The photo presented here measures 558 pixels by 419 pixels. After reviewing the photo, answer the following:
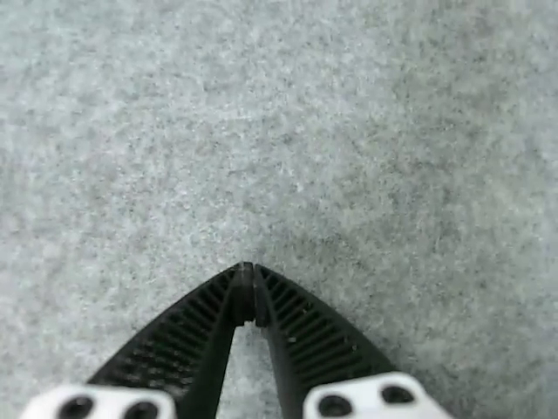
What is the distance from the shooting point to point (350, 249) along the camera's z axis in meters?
0.132

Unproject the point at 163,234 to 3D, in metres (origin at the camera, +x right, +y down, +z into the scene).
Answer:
(-0.036, 0.010, 0.134)

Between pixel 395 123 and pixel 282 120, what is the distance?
38mm

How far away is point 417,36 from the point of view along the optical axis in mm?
138

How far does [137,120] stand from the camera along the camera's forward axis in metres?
0.139

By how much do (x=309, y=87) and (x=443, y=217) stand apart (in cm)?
6.3

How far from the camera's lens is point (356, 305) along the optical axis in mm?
130

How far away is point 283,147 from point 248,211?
25mm

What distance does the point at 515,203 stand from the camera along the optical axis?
0.131 meters

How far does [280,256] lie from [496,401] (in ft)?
0.269

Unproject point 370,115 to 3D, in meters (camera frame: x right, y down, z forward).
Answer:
(0.034, -0.031, 0.136)

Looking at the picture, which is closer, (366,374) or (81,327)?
(366,374)

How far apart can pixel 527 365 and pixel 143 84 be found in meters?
0.158

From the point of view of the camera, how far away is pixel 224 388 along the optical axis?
0.128 metres

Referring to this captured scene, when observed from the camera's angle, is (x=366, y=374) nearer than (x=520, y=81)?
Yes

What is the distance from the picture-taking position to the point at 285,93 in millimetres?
138

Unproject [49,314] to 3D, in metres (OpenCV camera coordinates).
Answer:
(-0.074, 0.036, 0.133)

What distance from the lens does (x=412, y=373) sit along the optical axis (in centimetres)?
12.7

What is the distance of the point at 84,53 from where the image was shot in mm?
142

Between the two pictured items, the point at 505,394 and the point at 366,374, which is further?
the point at 505,394

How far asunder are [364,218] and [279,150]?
0.037 m
